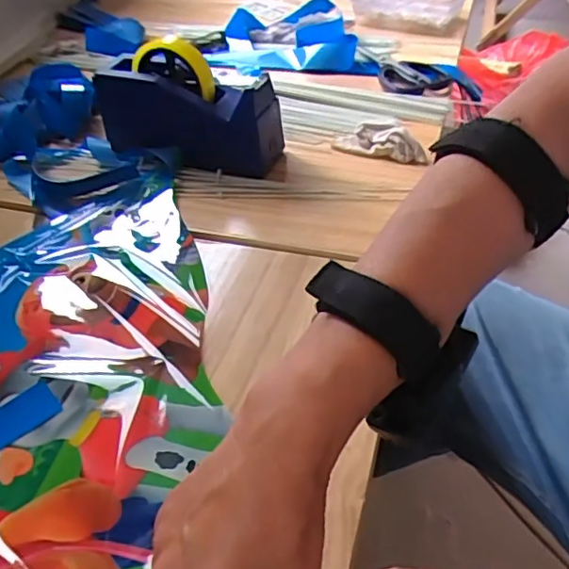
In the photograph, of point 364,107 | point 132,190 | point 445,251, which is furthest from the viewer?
point 364,107

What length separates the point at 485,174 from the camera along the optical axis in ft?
0.861

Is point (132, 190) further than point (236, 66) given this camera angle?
No

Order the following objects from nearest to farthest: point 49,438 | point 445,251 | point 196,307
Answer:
point 445,251, point 49,438, point 196,307

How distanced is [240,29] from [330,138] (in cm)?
32.3

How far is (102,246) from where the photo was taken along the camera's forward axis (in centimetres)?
55.2

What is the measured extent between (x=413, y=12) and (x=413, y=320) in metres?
0.792

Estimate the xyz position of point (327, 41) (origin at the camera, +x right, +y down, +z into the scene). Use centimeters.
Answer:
(6.1, -34.6, 81.6)

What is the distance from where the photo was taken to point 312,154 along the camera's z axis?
2.152 feet

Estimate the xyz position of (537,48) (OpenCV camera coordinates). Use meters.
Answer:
(0.613, -0.572, 1.386)

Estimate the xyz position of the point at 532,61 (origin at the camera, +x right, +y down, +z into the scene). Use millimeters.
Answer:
(591, -531, 1363)

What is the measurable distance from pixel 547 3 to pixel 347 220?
199.2cm

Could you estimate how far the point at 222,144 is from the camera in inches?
23.86

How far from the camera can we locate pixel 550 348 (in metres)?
0.441

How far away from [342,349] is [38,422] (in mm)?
272

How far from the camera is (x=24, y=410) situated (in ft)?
1.390

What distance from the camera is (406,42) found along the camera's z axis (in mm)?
867

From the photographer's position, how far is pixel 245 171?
2.038 feet

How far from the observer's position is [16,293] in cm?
52.5

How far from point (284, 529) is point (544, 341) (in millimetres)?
291

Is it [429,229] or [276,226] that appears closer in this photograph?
[429,229]

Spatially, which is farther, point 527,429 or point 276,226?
point 276,226

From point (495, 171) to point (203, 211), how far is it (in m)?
0.379
